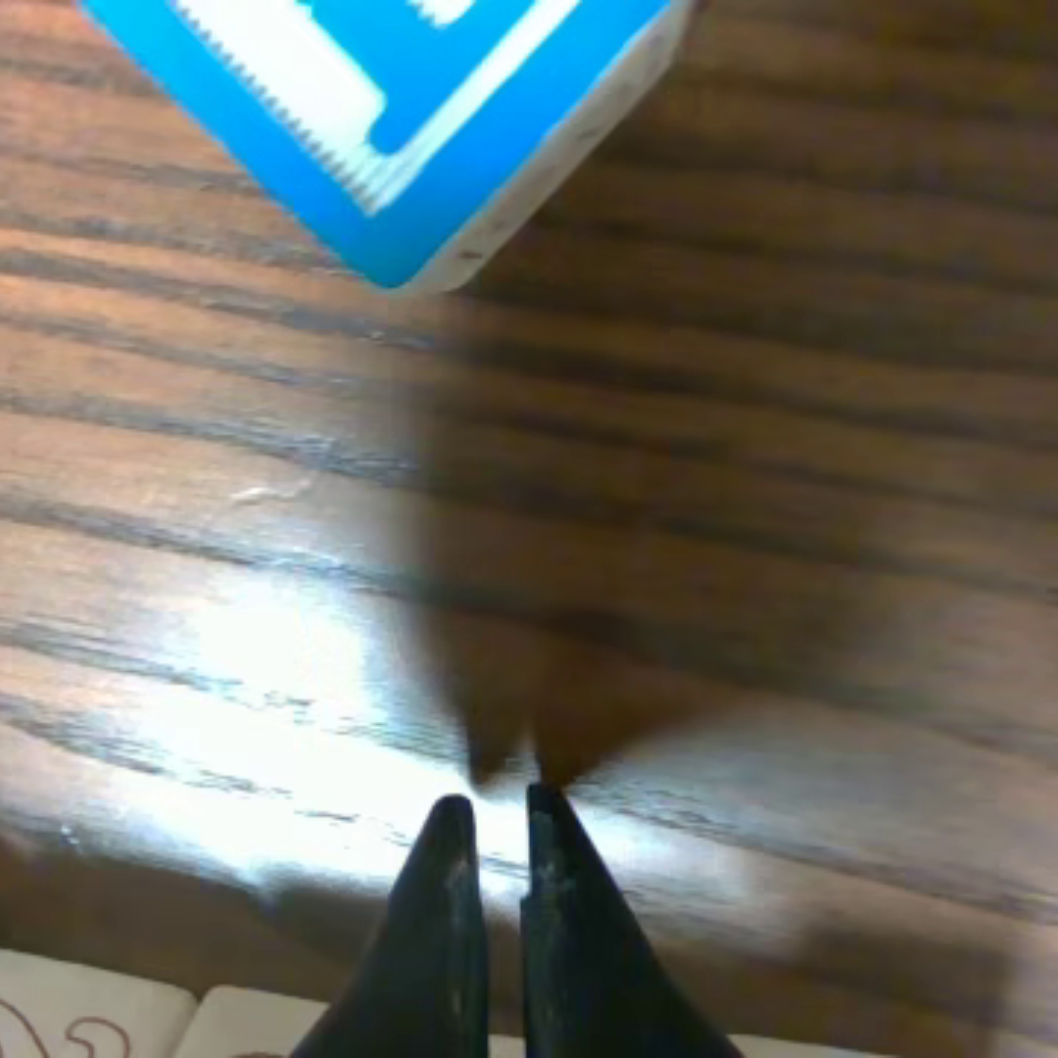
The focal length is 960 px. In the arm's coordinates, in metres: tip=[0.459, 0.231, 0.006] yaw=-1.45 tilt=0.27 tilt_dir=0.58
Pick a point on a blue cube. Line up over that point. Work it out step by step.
Blue cube: at (412, 113)
Going straight down, the gripper lands at: (484, 815)
Error right in the image ≈ -0.001 m
Error up in the image ≈ 0.066 m
Image right, in the arm's axes = (cos(yaw), sin(yaw)) = (cos(-1.45), sin(-1.45)) = (0.121, -0.993)
Image up, in the arm's axes = (-sin(yaw), cos(yaw)) = (0.993, 0.121)
Move = error right × image right + error up × image up = -0.001 × (0.121, -0.993) + 0.066 × (0.993, 0.121) = (0.065, 0.009) m
New position = tip + move = (0.459, 0.231) + (0.065, 0.009) = (0.524, 0.240) m
Distance to move = √(0.065² + 0.009²) = 0.066 m
Lined up already (within 0.02 m)? 0.066 ≥ 0.02, so no
